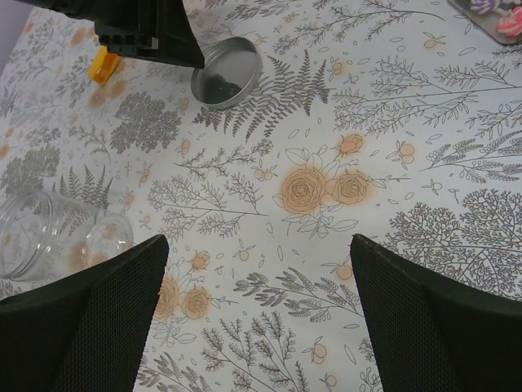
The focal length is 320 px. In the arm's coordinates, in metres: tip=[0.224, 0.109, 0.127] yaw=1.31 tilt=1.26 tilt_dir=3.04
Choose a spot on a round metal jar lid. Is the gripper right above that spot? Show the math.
Round metal jar lid: at (229, 77)
Spot straight below the gripper: (328, 270)
Error right in the picture: about -0.095 m
Error up in the picture: about 0.218 m
Picture right, in the arm's axes = (cos(yaw), sin(yaw)) = (cos(1.31), sin(1.31)) = (0.258, 0.966)
Picture up, in the arm's axes = (-sin(yaw), cos(yaw)) = (-0.966, 0.258)
Move = error right * picture right + error up * picture up = -0.095 * (0.258, 0.966) + 0.218 * (-0.966, 0.258) = (-0.235, -0.036) m
New position = tip + move = (0.224, 0.109) + (-0.235, -0.036) = (-0.011, 0.073) m
Length of the move = sqrt((-0.235)^2 + (-0.036)^2) = 0.238 m
Lined up (within 0.02 m)? 0.238 >= 0.02, so no
